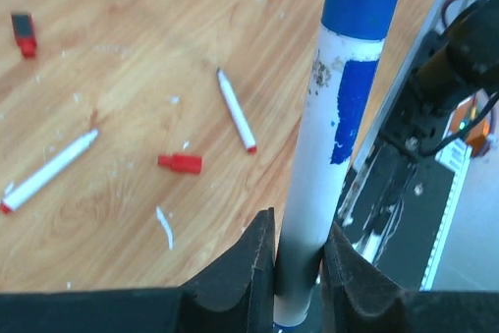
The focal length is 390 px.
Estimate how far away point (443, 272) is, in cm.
38.8
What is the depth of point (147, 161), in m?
0.305
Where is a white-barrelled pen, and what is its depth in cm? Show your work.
Position in the image: (248, 138)
Edges: (218, 69), (254, 152)
Size in pixels = sqrt((254 - 218)^2 + (152 - 69)^2) = 90 px
Actual size: about 8.5 cm
Depth = focal length * actual size / size in pixels = 390 * 8.5 / 90 = 36.8 cm
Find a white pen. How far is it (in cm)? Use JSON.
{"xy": [33, 184], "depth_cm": 26.1}
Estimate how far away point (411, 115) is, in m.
0.431
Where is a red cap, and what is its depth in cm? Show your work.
Position in the image: (180, 162)
Edges: (159, 160), (201, 166)
Size in pixels = sqrt((201 - 159)^2 + (166 - 160)^2) = 42 px
Actual size: about 3.3 cm
Depth = focal length * actual size / size in pixels = 390 * 3.3 / 42 = 30.6 cm
